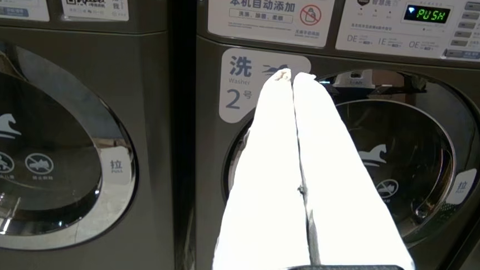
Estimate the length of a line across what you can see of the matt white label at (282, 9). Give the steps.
True span ≈ 19.2 cm
Opposite edges: (209, 0), (331, 16)
Apparent span = √((331 - 209)² + (16 - 0)²) = 123 px
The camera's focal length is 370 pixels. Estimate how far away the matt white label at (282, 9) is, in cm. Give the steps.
Depth = focal length × true span / apparent span = 370 × 19.2 / 123 = 57.8 cm
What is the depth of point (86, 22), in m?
0.58
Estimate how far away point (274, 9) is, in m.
0.57
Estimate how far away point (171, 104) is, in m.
0.71
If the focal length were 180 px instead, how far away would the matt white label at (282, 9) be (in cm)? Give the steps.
Depth = focal length × true span / apparent span = 180 × 19.2 / 123 = 28.1 cm
